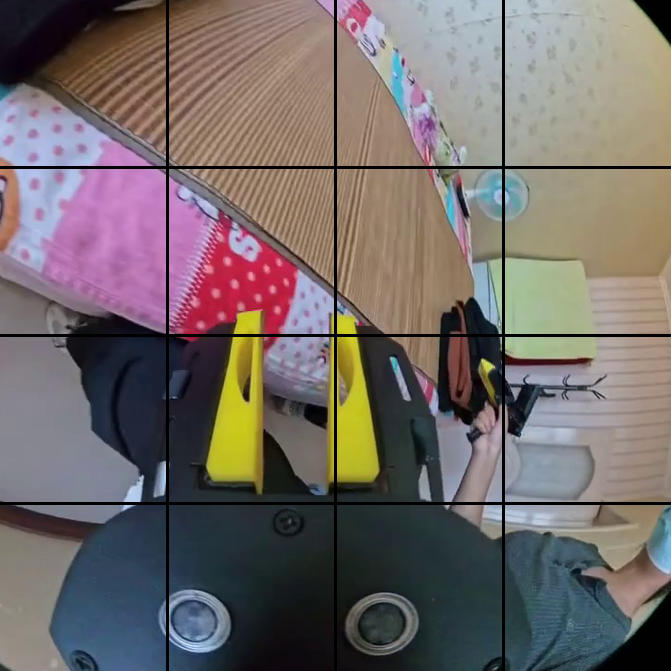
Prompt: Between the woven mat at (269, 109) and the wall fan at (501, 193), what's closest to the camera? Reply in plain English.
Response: The nearer one is the woven mat.

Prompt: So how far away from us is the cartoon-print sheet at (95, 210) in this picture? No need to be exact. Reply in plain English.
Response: Somewhere near 11 cm.

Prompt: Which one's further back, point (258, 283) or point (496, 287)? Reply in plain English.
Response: Point (496, 287), by depth.

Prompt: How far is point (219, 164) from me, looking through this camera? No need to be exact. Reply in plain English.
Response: 19 cm, roughly.

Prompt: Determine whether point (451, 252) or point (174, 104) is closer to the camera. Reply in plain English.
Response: Point (174, 104) is in front.

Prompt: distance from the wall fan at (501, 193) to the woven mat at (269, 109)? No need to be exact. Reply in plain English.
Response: 151 cm

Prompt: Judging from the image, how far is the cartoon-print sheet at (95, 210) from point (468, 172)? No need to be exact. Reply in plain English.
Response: I'd say 188 cm.

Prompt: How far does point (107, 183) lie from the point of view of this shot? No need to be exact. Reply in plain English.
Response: Approximately 11 cm.

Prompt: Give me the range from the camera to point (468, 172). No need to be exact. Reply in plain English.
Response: Roughly 137 cm from the viewpoint.

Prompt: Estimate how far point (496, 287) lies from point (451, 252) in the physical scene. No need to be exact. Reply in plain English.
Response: approx 122 cm

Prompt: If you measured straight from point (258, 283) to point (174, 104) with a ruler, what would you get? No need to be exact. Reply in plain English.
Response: It's about 19 cm.

